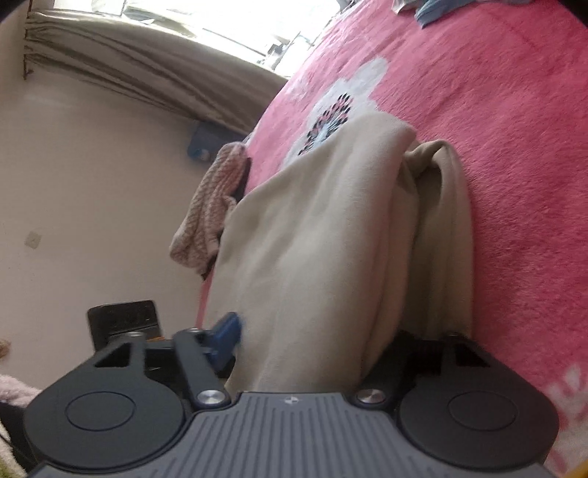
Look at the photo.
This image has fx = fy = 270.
> Is point (152, 334) out past 0.1 m from the camera? Write 1 for yes and 0 for no.
1
> Along the viewing direction, how far away is point (169, 193), in meters?
1.536
> From where this photo was taken, how far away is point (369, 217), in meters?
0.086
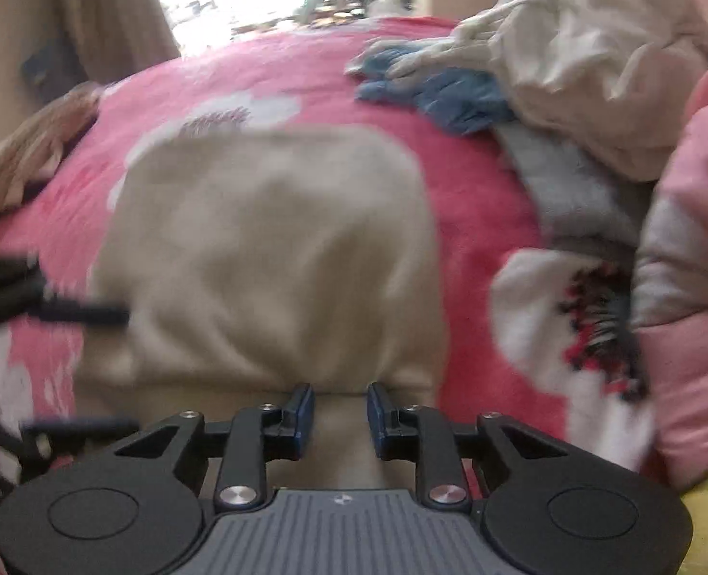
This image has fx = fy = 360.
> Is point (621, 277) out past 0.11 m from the camera? Write 1 for yes and 0 for no.
1
> Along the viewing direction, how far away is point (470, 365), in meters?
0.187
> From where this photo was taken, how far away is point (389, 128), in meters?
0.345
